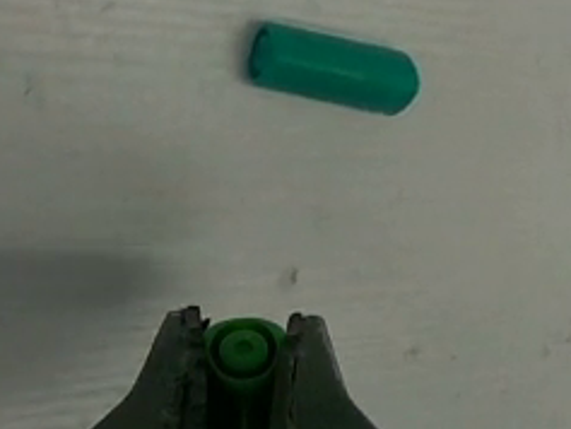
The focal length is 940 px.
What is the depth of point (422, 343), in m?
0.201
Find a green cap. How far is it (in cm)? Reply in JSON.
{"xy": [319, 66], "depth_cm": 17.2}
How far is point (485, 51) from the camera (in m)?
0.194
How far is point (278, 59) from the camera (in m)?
0.168
